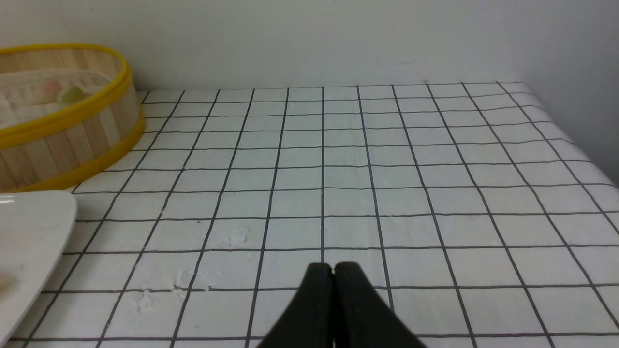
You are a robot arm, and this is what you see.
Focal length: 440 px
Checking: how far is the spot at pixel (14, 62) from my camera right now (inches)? approx. 21.2 inches
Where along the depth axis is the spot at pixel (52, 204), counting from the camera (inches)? approx. 14.2 inches
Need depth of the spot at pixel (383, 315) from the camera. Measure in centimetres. approx. 8.6 centimetres
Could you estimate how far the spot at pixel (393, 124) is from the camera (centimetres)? approx. 52.5 centimetres
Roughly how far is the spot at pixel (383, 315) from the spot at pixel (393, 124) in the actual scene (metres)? approx. 0.456 metres
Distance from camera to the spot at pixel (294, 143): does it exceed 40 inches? no
